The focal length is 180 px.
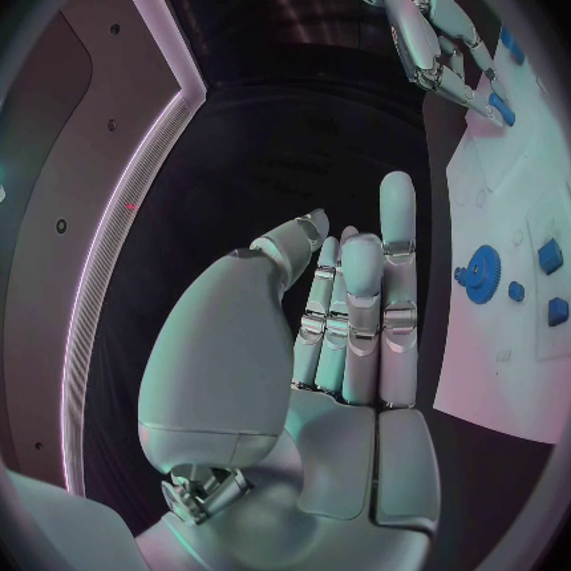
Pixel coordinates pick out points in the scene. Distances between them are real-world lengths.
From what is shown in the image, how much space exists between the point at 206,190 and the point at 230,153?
0.827 ft

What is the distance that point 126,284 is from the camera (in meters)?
1.008

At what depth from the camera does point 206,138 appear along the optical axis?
45.84 inches

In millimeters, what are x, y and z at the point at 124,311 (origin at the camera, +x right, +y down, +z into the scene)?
(-1134, 151, 950)

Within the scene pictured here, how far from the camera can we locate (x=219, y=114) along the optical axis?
1225 mm

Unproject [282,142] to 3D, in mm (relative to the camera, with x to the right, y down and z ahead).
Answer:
(-14, -635, 877)

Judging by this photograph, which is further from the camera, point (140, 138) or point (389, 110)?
point (140, 138)

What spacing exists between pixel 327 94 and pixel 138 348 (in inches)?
68.83

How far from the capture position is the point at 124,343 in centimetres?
88.1

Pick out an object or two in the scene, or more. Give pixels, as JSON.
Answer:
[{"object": "gear", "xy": [482, 274]}]

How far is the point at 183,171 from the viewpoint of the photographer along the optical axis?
112.6 centimetres

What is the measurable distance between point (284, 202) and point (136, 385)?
3.847 ft

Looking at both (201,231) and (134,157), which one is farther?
(134,157)

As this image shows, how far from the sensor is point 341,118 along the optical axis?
0.813 meters

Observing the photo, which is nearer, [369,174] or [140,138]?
[369,174]

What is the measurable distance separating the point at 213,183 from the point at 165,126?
1.230 m

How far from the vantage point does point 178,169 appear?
1.171m

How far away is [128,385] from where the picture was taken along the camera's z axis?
79.4 cm
